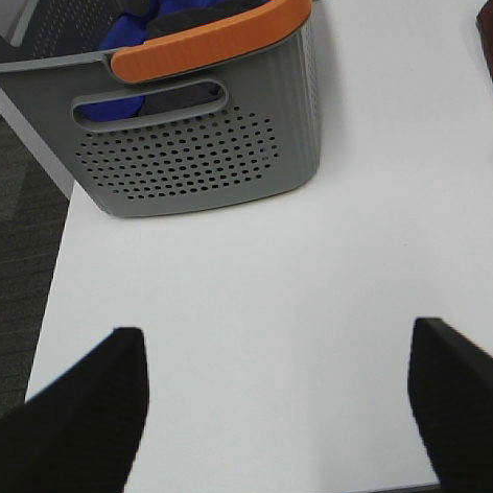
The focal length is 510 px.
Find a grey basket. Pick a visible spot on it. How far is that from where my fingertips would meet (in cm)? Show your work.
Where the fingertips would meet: at (272, 359), depth ≈ 12.1 cm
Grey basket: at (245, 146), depth ≈ 43.3 cm
Ahead = object depth - fingertip depth = 43.3 - 12.1 = 31.2 cm
Right of the fingertips ≈ -2.2 cm
Down from the fingertips ≈ -9.7 cm
Straight-line distance = sqrt(ahead^2 + right^2 + down^2) = sqrt(31.2^2 + (-2.2)^2 + (-9.7)^2) = 32.7 cm
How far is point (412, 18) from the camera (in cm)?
63.1
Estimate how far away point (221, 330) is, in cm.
42.2
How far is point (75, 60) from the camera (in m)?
0.35
